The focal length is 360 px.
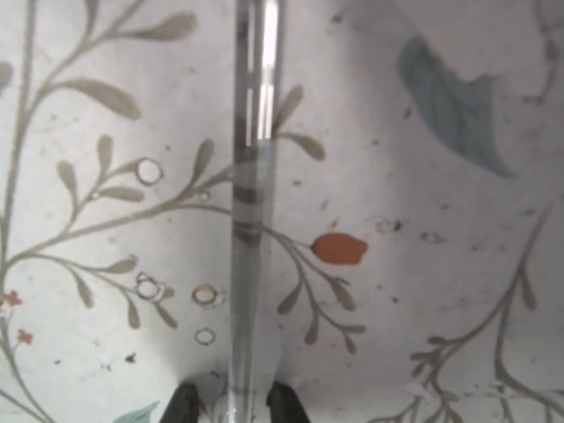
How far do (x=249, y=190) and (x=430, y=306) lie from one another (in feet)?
0.161

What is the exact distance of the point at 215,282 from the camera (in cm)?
7.8

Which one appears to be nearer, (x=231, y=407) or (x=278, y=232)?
(x=278, y=232)

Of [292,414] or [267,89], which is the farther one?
[292,414]

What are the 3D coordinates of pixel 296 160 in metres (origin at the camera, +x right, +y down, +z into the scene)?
(0.002, -0.009, 0.068)

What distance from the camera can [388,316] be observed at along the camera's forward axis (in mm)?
87

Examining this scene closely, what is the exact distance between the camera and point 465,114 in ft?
0.221

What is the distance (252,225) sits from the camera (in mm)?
73

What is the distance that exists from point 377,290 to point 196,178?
0.046 metres

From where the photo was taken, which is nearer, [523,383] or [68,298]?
[68,298]

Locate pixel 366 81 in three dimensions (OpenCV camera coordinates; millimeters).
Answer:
(14, -21, 63)

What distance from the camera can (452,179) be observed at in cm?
7.3

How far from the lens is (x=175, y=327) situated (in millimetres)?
83

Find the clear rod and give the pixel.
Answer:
(253, 111)

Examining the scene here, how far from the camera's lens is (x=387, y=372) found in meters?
0.096

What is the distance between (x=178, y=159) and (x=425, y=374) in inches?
3.08

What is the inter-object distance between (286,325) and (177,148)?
4.6 cm

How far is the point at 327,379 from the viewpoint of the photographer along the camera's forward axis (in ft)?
0.312
